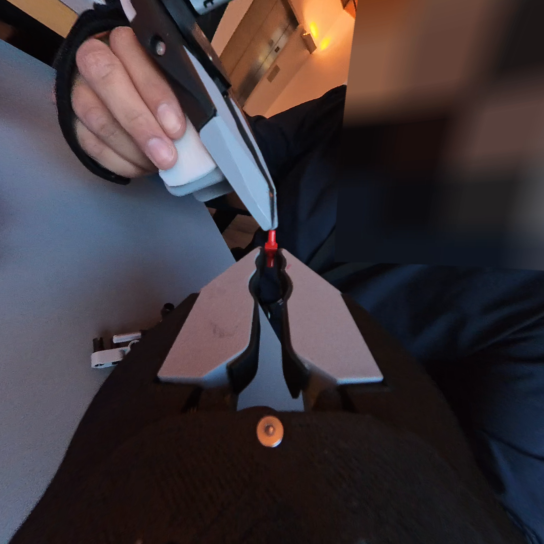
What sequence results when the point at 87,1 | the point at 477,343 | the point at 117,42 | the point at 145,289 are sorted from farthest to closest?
the point at 87,1
the point at 477,343
the point at 145,289
the point at 117,42

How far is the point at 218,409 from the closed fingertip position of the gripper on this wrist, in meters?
0.108

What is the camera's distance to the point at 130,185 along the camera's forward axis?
0.254m

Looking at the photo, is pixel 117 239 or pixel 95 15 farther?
pixel 117 239

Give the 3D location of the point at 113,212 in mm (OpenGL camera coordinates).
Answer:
(-148, 55, -213)

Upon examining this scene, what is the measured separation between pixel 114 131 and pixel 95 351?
13.7 centimetres

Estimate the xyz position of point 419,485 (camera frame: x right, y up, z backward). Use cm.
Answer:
(2.7, -4.0, -4.3)

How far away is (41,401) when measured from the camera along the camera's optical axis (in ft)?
0.369

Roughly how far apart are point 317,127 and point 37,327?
0.361m

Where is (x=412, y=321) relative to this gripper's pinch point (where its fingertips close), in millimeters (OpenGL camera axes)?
(175, -76, -131)

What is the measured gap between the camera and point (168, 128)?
0.126 m

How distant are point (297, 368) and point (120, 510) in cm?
4.7

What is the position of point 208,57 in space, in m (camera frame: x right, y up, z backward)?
(-0.039, 0.131, -0.140)

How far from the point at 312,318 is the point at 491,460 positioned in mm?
291

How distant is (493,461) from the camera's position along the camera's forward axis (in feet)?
0.720

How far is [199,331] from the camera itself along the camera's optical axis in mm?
78

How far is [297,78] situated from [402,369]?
6162 mm

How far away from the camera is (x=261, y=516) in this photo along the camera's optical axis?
0.039m

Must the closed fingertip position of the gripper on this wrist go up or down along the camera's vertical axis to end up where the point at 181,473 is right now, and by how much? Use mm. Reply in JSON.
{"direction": "down", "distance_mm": 54}

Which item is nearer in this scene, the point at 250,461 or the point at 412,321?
the point at 250,461

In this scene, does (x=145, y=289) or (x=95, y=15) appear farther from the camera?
(x=145, y=289)

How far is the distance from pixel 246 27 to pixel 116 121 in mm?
5919

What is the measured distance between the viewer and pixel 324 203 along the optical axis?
31.1 centimetres

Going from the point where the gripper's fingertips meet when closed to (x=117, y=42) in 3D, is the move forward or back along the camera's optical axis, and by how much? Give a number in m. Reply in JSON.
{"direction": "back", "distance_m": 0.029}

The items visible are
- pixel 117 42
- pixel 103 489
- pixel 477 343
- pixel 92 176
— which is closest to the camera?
pixel 103 489

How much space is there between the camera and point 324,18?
4211mm

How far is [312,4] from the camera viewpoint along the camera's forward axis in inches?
159.11
